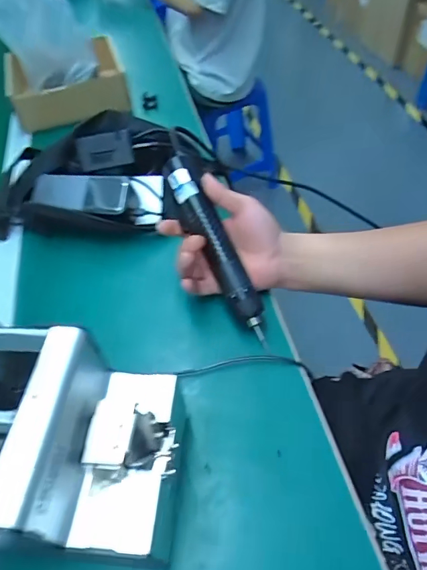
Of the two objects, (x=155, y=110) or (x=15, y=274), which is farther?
(x=155, y=110)

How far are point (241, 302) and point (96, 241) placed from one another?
0.244m

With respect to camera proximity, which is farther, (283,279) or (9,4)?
(9,4)

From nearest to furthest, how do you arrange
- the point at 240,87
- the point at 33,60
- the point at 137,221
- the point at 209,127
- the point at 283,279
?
the point at 283,279, the point at 137,221, the point at 33,60, the point at 240,87, the point at 209,127

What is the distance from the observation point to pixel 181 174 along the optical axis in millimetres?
447

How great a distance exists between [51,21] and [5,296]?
20.28 inches

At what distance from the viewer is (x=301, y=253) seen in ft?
1.473

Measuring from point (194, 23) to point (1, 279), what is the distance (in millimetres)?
1188

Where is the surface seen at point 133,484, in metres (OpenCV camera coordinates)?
(-0.055, 0.136, 0.276)

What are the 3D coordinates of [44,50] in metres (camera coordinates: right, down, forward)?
(-0.331, -0.458, 0.796)

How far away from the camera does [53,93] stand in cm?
70.2

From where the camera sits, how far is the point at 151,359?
0.605 m

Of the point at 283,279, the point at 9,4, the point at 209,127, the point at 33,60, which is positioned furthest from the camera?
the point at 209,127

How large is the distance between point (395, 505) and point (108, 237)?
0.441 meters

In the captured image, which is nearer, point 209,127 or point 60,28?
point 60,28

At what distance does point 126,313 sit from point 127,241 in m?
0.113

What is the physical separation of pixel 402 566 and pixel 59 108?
0.804m

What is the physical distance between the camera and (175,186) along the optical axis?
44.9cm

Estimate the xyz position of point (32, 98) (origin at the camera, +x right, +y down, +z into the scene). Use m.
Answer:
(-0.312, -0.320, 0.700)

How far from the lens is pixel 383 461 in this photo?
0.392 metres

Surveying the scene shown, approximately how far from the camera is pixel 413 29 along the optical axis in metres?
2.251

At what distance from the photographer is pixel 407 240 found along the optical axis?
1.476 ft

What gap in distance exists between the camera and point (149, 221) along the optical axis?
0.542 meters
